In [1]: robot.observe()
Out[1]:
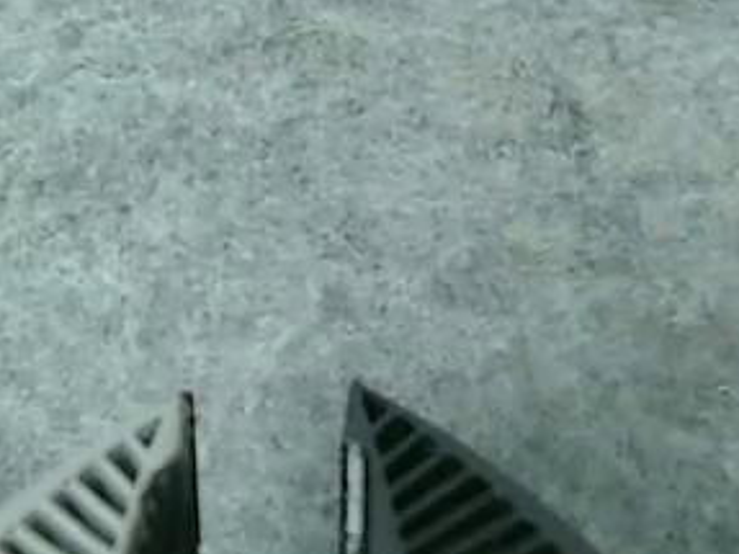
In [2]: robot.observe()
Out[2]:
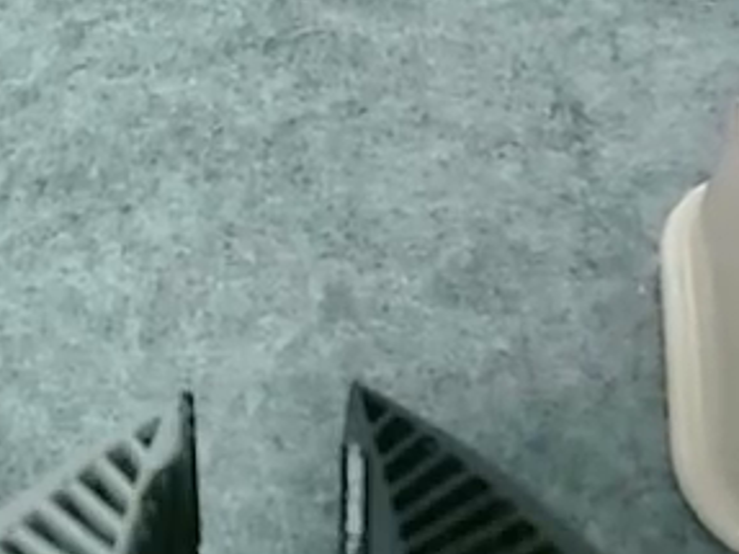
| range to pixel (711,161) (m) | 0.238 |
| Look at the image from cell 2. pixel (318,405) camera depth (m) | 0.204 |
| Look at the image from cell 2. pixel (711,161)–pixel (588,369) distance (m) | 0.057 |
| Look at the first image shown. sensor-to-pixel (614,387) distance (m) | 0.211 |
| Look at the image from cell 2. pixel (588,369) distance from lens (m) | 0.211 |
